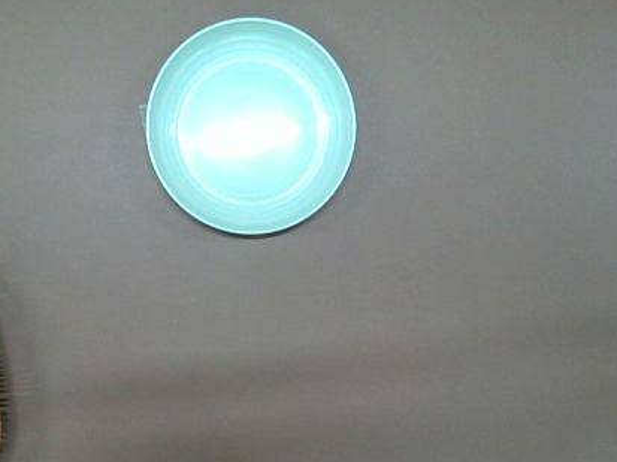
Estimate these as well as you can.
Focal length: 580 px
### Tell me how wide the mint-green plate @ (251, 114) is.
Close to 19.7 cm.

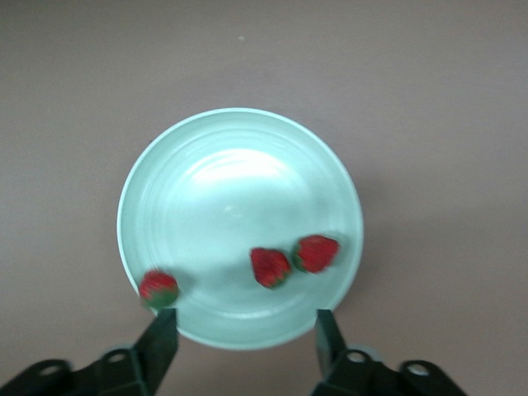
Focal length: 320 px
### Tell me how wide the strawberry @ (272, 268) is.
Close to 2.9 cm.

